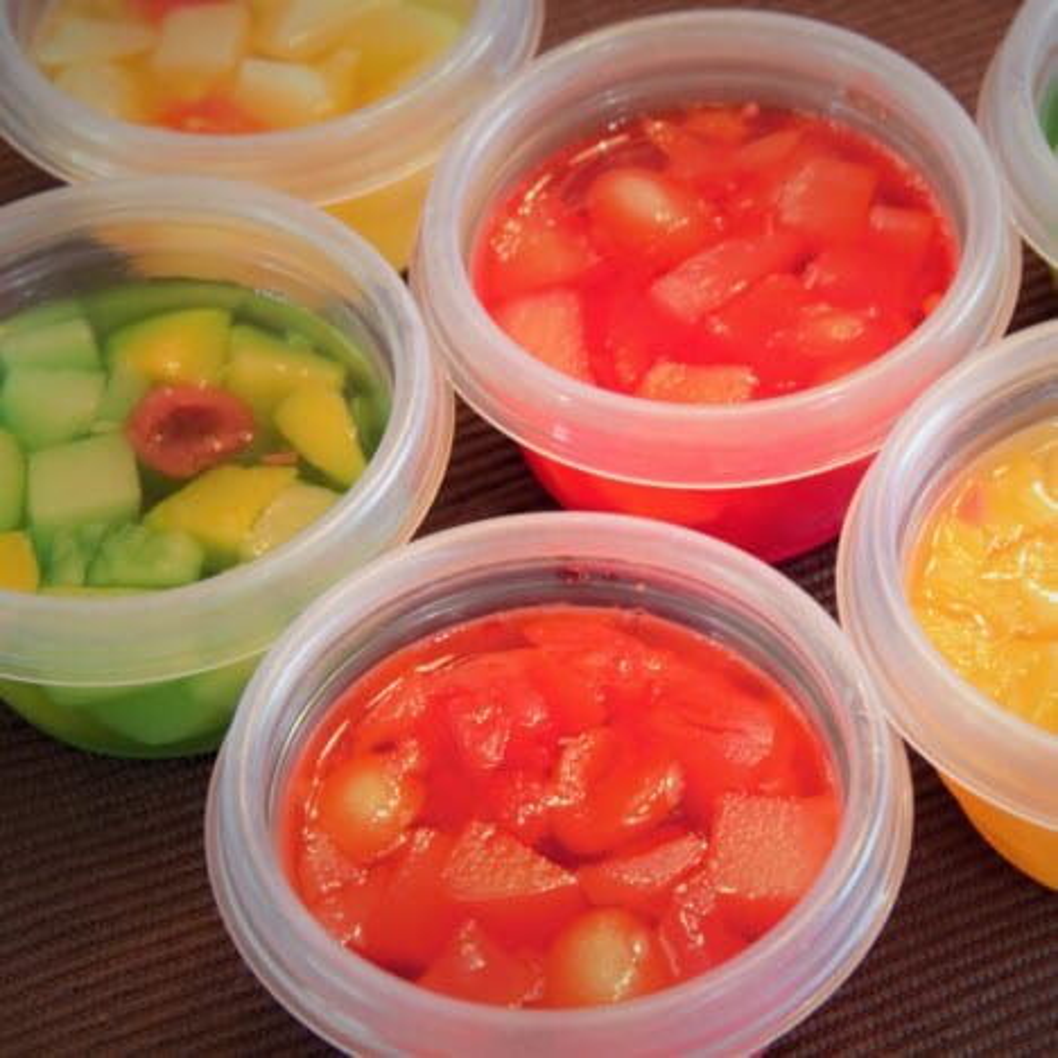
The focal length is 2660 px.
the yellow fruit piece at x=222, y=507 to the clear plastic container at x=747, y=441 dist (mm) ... 79
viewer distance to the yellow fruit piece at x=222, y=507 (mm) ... 399
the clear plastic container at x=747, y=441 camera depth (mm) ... 389
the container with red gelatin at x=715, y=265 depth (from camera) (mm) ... 417
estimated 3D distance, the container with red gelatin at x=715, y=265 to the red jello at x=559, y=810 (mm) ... 99
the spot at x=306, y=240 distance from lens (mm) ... 418
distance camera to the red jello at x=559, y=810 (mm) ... 364
